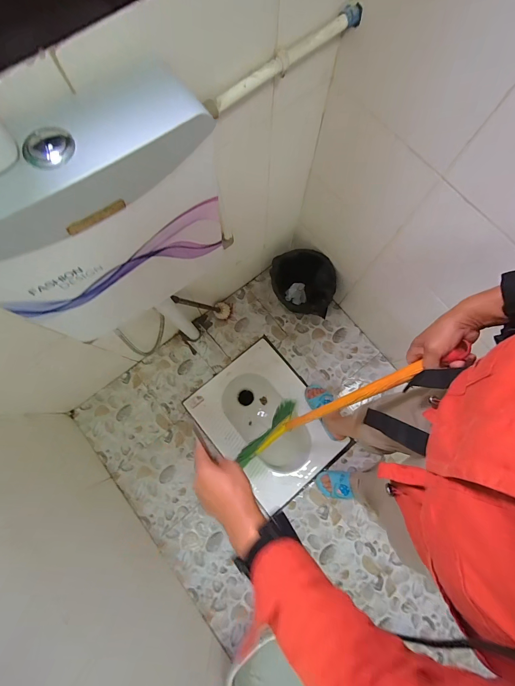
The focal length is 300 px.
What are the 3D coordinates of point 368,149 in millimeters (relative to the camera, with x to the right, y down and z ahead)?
(274, -479, 738)

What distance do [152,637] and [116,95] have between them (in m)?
1.290

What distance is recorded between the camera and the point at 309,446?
125.3 cm

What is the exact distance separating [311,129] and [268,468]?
45.29 inches

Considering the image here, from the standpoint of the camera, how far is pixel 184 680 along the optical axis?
855mm

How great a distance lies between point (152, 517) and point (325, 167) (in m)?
1.344

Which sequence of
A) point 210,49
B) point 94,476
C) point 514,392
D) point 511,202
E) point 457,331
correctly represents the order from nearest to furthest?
point 514,392 < point 457,331 < point 511,202 < point 210,49 < point 94,476

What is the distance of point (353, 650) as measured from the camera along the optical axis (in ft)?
0.827

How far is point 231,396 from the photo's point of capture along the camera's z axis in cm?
136.9

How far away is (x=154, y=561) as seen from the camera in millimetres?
1078

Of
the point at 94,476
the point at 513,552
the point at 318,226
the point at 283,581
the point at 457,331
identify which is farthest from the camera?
the point at 94,476

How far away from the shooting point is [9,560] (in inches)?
31.19

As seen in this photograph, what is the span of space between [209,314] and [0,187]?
947mm

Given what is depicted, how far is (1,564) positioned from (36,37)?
3.630ft

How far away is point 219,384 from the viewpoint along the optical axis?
1.225m

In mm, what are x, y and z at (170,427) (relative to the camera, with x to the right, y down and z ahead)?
(-349, 339, 1200)

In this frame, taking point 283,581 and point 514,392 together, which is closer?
point 514,392

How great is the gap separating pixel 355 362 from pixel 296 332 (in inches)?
10.85

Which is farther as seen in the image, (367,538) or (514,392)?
(367,538)

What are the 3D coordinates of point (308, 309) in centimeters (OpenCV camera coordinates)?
(18.9, -12.3, 110.9)

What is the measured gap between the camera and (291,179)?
0.887m

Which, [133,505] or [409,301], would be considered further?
[133,505]

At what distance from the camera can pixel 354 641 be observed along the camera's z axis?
0.259 metres
